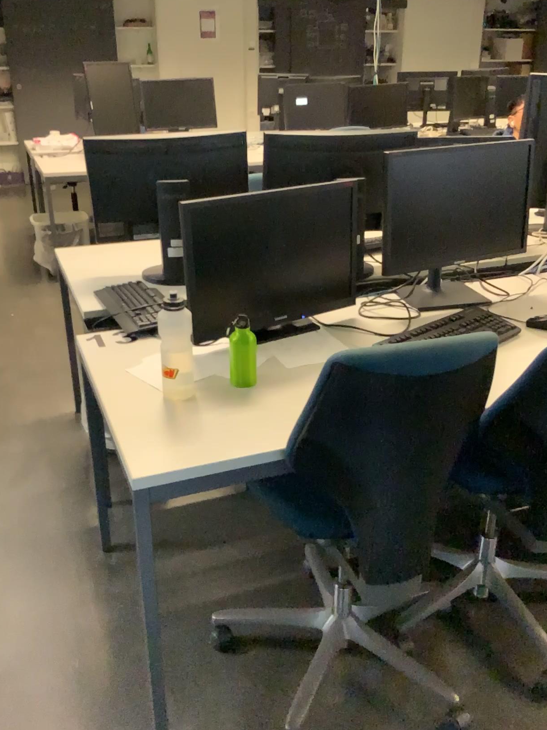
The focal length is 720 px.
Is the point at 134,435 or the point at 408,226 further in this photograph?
the point at 408,226

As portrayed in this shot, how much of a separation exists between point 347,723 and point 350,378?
937 mm

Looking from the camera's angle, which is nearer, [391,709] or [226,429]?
[226,429]

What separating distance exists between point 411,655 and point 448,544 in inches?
18.8

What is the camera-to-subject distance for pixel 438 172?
215 cm

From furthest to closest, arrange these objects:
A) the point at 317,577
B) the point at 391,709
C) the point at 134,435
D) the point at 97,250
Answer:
1. the point at 97,250
2. the point at 317,577
3. the point at 391,709
4. the point at 134,435

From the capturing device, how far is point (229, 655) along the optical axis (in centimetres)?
191

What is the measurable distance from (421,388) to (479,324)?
0.92 meters

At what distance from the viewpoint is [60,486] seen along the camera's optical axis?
263 centimetres

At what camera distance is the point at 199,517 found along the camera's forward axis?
244cm

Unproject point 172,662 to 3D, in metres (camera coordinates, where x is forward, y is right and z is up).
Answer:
(1.89, -0.26, -0.77)

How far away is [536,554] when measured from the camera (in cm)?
191

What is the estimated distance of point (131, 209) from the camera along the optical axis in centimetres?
246

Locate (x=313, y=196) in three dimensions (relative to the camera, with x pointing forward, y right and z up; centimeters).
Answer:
(200, 11, 47)

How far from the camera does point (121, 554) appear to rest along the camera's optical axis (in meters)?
2.29

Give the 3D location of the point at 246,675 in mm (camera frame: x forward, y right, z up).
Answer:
(1852, -69, -790)

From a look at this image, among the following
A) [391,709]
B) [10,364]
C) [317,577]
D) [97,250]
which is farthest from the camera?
[10,364]

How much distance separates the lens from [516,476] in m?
1.73

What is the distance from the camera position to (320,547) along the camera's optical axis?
2066 millimetres

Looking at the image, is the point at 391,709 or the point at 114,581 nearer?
the point at 391,709

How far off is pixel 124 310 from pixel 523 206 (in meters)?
1.32

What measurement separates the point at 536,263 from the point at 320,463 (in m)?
1.55

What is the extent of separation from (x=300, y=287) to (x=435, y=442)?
794 mm
